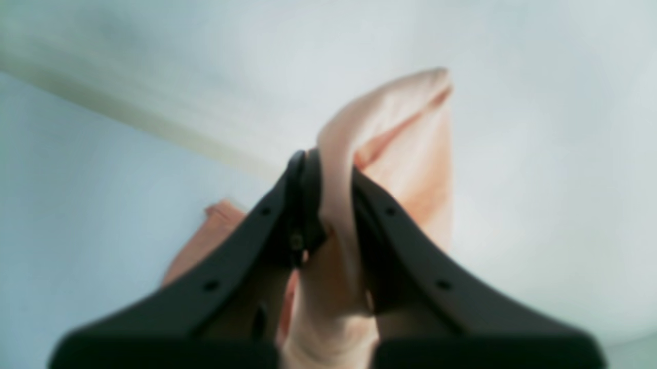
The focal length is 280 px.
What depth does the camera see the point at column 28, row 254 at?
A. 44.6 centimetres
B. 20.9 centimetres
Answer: A. 44.6 centimetres
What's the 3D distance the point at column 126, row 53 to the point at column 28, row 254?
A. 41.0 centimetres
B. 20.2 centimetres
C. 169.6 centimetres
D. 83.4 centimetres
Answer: A. 41.0 centimetres
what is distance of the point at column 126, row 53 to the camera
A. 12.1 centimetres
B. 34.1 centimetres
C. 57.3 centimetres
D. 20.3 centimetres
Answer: C. 57.3 centimetres
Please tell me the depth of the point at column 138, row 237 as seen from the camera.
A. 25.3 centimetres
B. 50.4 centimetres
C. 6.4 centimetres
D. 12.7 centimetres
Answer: B. 50.4 centimetres
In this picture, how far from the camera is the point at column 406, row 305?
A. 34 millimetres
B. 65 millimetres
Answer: B. 65 millimetres
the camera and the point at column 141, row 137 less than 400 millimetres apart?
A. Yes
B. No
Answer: B. No
